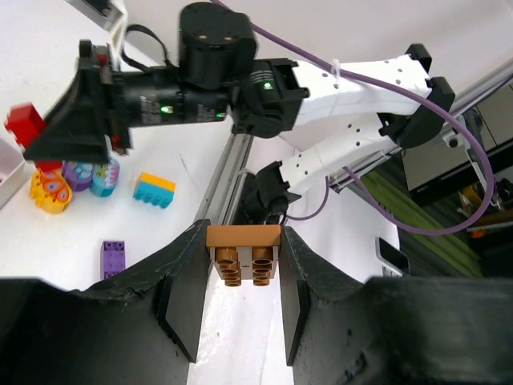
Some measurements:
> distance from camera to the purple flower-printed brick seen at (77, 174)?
19.0 inches
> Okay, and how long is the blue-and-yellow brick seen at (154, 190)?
2.6 inches
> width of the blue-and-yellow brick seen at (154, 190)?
1.9 inches
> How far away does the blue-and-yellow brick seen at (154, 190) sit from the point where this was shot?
21.7 inches
